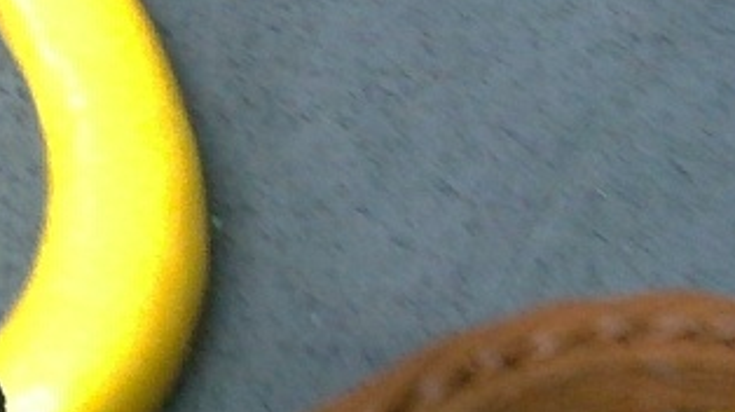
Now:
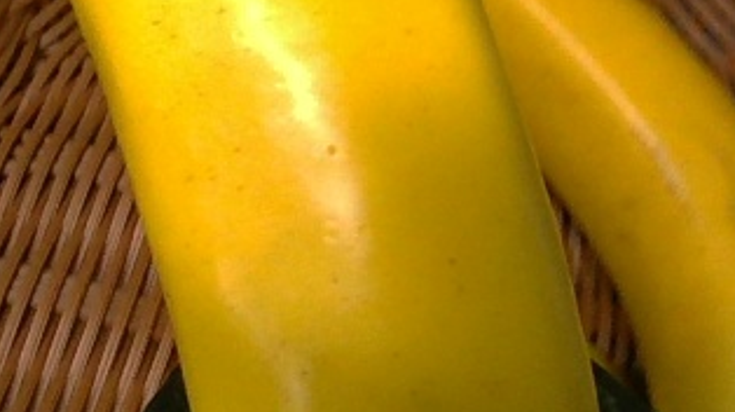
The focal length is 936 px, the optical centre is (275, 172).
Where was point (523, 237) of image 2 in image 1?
moved
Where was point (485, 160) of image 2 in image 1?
moved
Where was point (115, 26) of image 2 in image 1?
moved
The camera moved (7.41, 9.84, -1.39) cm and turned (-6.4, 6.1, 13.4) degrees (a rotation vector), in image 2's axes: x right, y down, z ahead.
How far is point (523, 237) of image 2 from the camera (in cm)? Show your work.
Same point in image 1: it moved, so can't triangulate
Depth by eye ≈ 7.6 cm
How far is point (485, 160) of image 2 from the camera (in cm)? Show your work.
Same point in image 1: it moved, so can't triangulate
Depth by eye ≈ 7.6 cm
